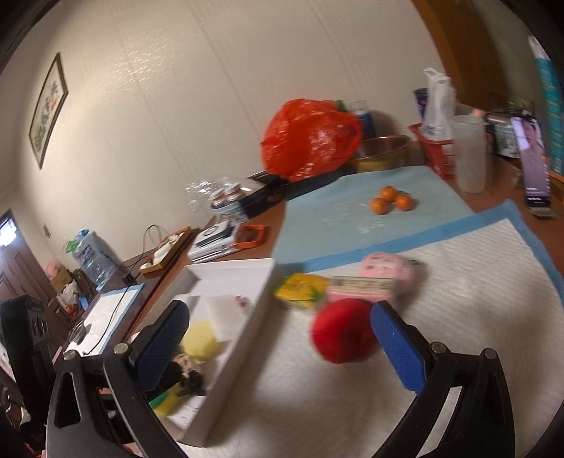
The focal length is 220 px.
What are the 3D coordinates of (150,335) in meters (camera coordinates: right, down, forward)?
(-0.055, 0.042, 0.074)

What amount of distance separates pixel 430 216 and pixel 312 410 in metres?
0.341

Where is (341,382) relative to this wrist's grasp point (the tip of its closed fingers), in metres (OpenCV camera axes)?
(0.061, 0.110, 0.050)

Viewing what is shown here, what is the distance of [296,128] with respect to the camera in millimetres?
498

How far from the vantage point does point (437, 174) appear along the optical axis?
0.396 metres

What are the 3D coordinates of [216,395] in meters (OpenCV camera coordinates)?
(-0.072, 0.178, 0.191)

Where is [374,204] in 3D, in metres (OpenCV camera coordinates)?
(0.176, -0.062, 0.375)

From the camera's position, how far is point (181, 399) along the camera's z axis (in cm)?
21.6

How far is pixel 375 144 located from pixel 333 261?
0.425 meters

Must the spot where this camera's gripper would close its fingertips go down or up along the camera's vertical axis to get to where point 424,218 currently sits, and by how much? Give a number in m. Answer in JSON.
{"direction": "up", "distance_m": 0.071}

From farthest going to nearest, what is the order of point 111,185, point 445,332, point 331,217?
1. point 111,185
2. point 331,217
3. point 445,332

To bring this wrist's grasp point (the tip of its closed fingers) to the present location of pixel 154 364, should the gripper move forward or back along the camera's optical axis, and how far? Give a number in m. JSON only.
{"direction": "back", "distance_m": 0.061}

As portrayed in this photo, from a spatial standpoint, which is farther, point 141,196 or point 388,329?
point 141,196

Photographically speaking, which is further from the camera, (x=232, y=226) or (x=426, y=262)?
(x=232, y=226)

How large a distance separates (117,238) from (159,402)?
1.471 metres

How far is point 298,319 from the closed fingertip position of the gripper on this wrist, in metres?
0.164

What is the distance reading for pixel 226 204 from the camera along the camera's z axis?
642 mm

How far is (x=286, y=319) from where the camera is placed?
284 millimetres

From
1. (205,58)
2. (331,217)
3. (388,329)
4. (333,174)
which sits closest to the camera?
(388,329)

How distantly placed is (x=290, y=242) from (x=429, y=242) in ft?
0.864

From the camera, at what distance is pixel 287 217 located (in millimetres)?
532

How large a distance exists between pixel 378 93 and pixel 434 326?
0.724 meters

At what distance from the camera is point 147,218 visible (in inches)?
42.39

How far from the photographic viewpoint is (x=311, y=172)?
0.537 meters

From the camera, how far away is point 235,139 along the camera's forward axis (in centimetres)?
76.0

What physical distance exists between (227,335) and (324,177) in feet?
1.390
